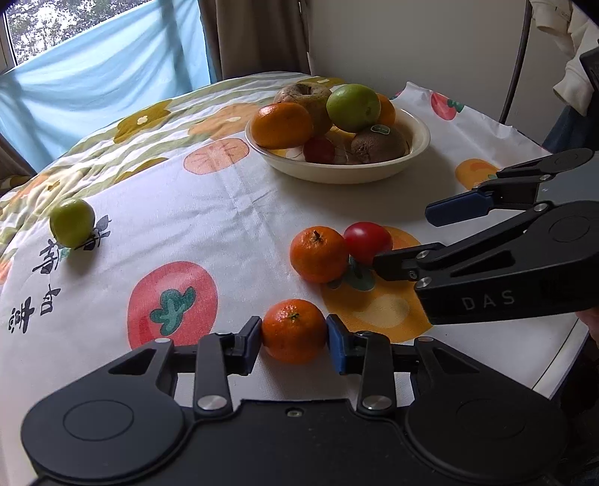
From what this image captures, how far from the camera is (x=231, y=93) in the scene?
94.7 centimetres

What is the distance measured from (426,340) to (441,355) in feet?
0.04

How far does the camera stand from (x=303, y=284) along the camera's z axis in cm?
19.0

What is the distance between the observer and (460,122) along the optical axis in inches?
12.33

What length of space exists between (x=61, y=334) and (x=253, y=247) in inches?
7.53

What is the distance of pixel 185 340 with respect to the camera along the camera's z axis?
6.70 inches

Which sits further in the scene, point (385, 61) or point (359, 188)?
point (385, 61)

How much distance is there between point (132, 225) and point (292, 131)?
0.597 feet

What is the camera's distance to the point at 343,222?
0.734 ft

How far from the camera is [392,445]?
0.05m

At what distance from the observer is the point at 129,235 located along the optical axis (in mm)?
240

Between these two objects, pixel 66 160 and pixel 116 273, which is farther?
pixel 66 160

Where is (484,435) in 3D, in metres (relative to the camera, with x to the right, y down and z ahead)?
(0.042, 0.039, 0.042)

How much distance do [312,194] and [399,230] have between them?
0.277 ft

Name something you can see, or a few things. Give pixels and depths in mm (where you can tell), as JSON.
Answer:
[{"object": "pale garment", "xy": [565, 49]}, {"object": "red tomato", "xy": [365, 239], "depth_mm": 182}]

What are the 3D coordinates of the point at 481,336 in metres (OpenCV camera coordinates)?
(0.124, 0.051, 0.150)

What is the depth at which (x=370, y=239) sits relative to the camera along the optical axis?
181mm

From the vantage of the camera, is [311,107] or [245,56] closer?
[311,107]
